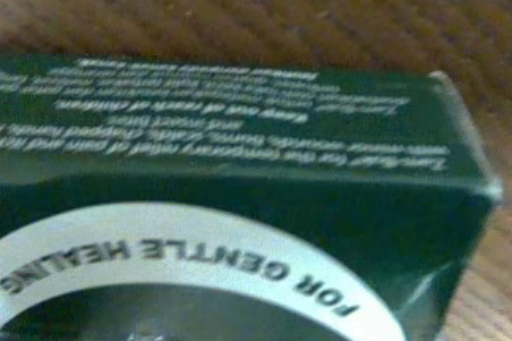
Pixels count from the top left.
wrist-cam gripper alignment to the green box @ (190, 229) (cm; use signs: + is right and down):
(-0.6, -4.2)
